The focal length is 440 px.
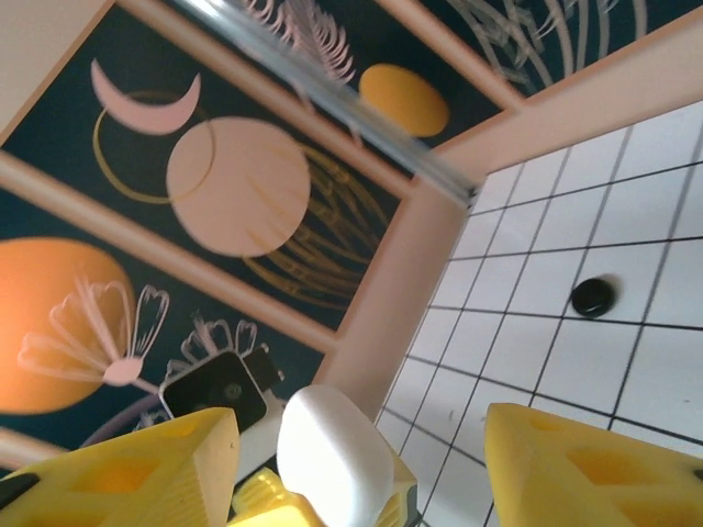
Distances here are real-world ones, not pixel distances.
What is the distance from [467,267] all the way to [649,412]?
1.327ft

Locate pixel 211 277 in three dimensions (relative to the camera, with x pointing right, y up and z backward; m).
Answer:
(-0.241, -0.016, -0.748)

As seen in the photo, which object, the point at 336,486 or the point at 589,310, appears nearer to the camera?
the point at 336,486

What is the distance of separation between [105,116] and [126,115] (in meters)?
0.03

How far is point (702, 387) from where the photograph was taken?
0.37 metres

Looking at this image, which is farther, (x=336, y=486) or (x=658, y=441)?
(x=658, y=441)

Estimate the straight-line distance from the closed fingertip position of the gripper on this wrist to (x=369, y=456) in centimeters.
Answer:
4.2

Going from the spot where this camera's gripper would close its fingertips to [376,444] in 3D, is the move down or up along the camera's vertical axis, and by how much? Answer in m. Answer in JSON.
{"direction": "down", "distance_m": 0.020}

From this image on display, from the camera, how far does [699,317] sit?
0.40 metres

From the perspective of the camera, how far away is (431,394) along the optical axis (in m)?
0.67

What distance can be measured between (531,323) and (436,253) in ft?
1.21

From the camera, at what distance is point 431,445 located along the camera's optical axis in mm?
616

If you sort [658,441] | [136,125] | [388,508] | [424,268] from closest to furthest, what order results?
[388,508] < [658,441] < [136,125] < [424,268]

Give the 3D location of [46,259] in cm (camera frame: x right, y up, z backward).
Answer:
(-46.4, 1.3, -65.5)

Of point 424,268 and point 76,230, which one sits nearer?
point 76,230

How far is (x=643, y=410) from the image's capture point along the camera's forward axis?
399mm

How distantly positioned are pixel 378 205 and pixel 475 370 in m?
0.40

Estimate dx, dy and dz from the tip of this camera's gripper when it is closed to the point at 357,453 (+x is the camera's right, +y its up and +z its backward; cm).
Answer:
(0.0, -2.1, -3.5)

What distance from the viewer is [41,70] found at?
2.209ft

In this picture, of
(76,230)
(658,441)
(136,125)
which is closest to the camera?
(658,441)

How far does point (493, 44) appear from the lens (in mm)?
594

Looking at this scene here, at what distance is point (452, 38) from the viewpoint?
24.23 inches

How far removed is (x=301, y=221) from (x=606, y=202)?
498 millimetres

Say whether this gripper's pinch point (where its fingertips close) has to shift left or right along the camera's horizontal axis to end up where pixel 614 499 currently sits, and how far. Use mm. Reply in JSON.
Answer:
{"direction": "right", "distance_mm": 32}

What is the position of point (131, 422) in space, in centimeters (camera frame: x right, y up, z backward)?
(-35.1, -24.6, -68.7)

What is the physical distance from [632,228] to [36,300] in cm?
82.5

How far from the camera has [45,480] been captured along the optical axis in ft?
0.20
